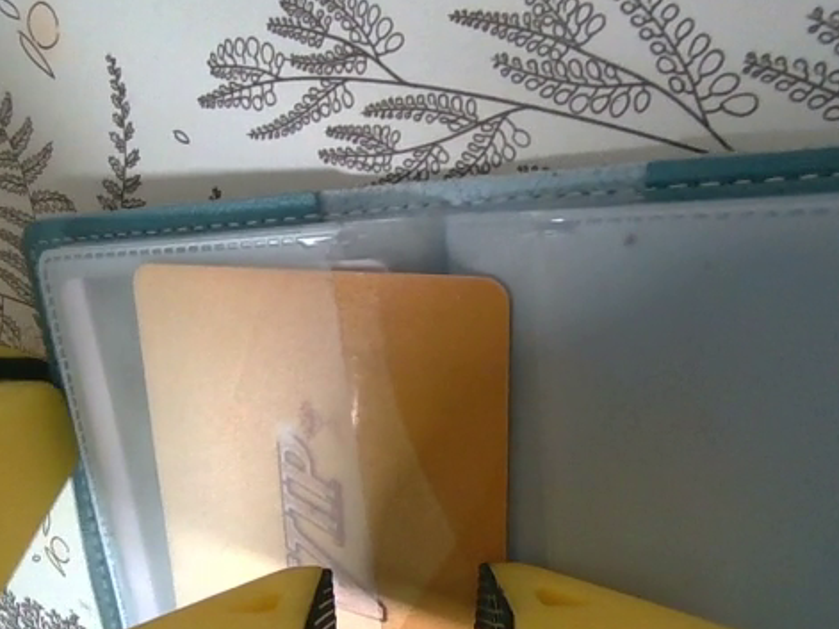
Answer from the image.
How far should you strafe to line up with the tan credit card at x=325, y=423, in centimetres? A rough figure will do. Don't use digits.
left: one centimetre
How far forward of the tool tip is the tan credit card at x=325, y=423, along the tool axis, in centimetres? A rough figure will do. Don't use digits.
one centimetre
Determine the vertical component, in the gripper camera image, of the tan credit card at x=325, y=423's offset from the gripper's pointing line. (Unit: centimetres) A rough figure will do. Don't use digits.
up: two centimetres
